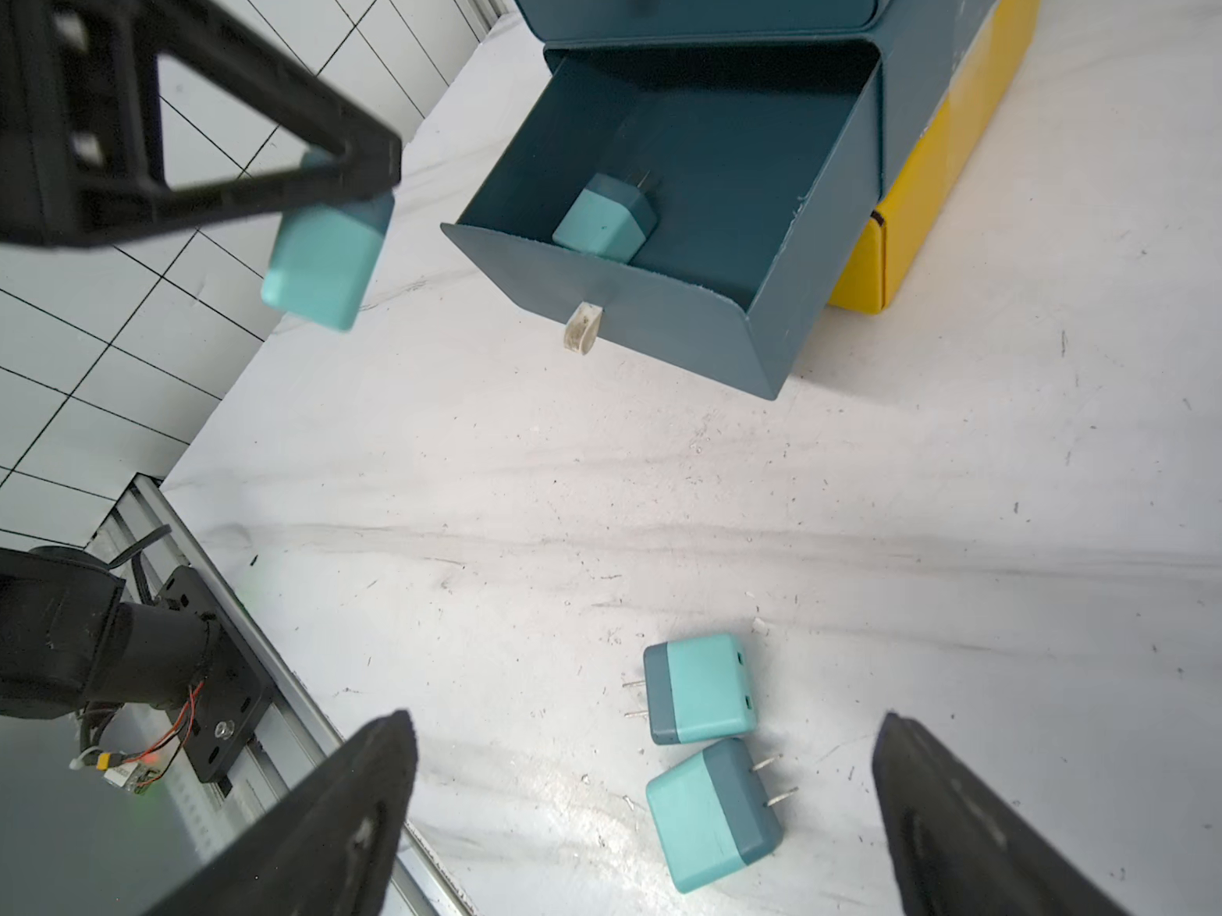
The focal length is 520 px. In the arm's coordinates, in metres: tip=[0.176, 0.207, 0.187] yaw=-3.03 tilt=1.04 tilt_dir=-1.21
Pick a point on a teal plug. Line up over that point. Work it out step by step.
Teal plug: pixel (718, 823)
Spot straight below the gripper: (797, 763)
Offset right in the image ≈ -0.030 m
Offset up in the image ≈ -0.021 m
Image right, in the arm's axes = (cos(yaw), sin(yaw)) = (cos(-3.03), sin(-3.03)) = (-0.994, -0.111)
Image up, in the arm's axes = (-sin(yaw), cos(yaw)) = (0.111, -0.994)
Move = offset right · image right + offset up · image up = -0.030 · (-0.994, -0.111) + (-0.021) · (0.111, -0.994) = (0.027, 0.024) m
Target = tip + move = (0.176, 0.207) + (0.027, 0.024) = (0.203, 0.231) m
Length of the move = √(0.027² + 0.024²) = 0.036 m
Lined up before moving (within 0.02 m)? 0.036 ≥ 0.02, so no
